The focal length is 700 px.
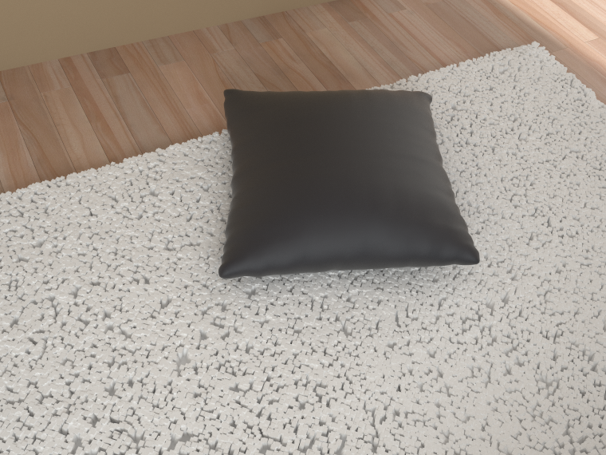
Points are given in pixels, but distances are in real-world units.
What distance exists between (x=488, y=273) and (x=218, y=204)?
26.6 inches

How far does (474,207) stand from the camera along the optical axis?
182 centimetres

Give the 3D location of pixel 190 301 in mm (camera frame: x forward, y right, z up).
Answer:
(1567, -241, -157)

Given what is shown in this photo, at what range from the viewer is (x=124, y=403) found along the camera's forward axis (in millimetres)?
1402

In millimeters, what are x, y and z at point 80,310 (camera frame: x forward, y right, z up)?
(1523, -461, -170)

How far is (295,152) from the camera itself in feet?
5.42

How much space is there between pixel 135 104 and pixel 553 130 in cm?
123

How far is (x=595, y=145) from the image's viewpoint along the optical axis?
2022 mm

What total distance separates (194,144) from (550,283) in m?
0.97

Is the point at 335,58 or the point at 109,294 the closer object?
the point at 109,294

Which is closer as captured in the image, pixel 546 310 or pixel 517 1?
pixel 546 310

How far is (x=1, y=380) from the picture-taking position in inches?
55.6

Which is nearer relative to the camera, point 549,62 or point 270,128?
point 270,128

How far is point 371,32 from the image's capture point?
7.72 ft

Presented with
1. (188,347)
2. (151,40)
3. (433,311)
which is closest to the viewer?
(188,347)

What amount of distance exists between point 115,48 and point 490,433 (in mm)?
1539

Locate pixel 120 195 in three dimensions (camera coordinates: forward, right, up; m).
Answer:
(1.73, -0.44, 0.08)

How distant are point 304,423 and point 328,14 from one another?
4.92 feet

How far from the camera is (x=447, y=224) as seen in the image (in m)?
1.58

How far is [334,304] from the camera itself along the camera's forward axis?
5.20 feet

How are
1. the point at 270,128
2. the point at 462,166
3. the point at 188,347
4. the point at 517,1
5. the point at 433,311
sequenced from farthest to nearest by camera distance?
1. the point at 517,1
2. the point at 462,166
3. the point at 270,128
4. the point at 433,311
5. the point at 188,347

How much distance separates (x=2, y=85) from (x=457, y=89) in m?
1.33

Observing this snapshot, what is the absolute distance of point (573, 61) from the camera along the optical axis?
236cm
